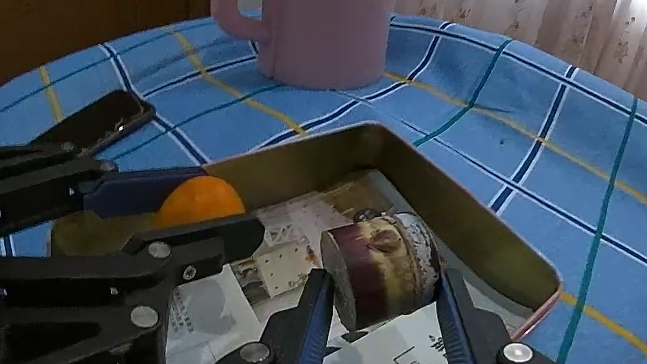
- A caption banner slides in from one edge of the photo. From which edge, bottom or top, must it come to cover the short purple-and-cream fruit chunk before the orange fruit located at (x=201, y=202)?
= bottom
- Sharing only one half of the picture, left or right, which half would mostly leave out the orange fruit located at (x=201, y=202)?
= right
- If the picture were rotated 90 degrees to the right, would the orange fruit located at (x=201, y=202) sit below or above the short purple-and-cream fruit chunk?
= above
